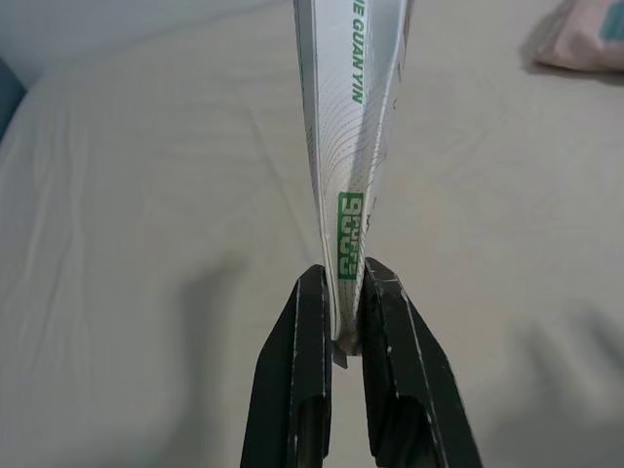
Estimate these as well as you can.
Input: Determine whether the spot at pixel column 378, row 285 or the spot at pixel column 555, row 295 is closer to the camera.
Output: That's the spot at pixel column 378, row 285.
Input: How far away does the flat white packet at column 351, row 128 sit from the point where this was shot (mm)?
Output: Looks like 93 millimeters.
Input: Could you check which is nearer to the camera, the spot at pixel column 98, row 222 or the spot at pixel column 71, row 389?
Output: The spot at pixel column 71, row 389 is nearer.
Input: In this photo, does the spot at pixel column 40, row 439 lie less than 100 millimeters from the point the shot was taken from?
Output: No.
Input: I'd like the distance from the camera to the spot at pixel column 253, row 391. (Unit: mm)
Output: 67 millimeters.
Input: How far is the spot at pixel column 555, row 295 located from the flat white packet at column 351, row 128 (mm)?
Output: It comes to 299 millimeters.
